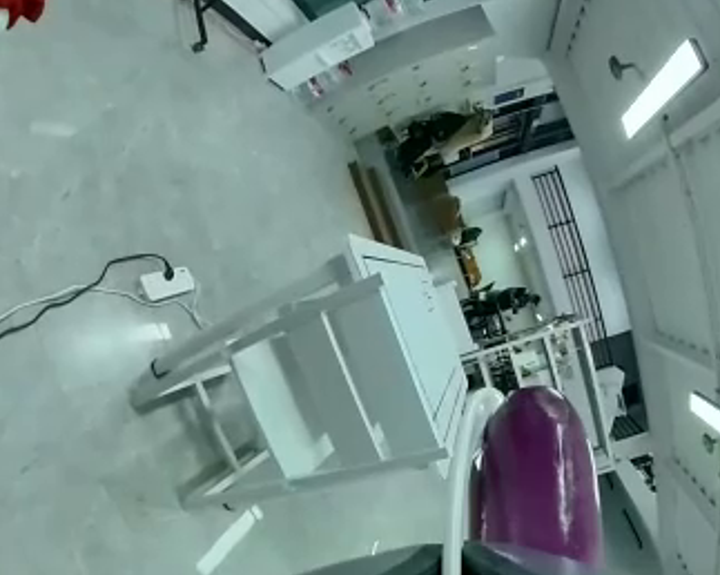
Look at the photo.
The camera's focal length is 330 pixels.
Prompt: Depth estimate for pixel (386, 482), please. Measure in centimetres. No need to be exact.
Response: I'd say 172 centimetres.

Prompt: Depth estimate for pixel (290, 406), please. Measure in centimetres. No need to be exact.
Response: I'd say 81 centimetres.

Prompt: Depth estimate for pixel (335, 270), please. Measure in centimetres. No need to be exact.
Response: I'd say 84 centimetres.

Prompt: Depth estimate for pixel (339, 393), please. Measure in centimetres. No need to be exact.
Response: I'd say 74 centimetres.

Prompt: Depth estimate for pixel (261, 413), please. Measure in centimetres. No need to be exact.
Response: I'd say 73 centimetres.

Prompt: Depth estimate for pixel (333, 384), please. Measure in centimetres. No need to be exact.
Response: I'd say 75 centimetres.

